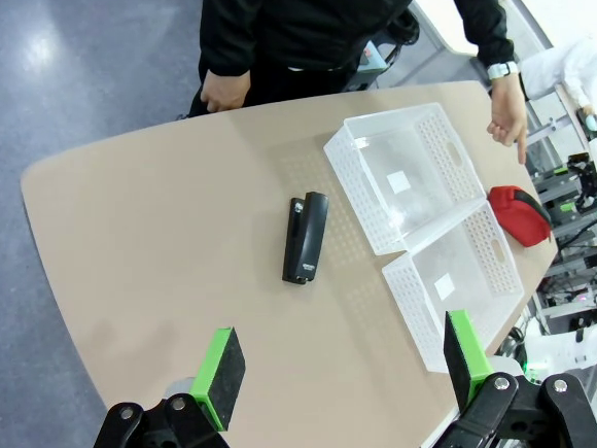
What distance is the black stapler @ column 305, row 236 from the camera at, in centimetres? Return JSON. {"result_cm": 46.1}
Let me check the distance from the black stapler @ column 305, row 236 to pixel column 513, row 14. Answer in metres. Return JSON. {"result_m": 3.893}
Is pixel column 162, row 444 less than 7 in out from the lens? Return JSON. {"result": true}
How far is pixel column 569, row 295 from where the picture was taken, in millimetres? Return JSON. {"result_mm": 2357}
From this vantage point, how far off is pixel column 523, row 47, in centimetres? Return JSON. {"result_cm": 301.3}
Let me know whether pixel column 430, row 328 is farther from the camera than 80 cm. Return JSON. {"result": false}
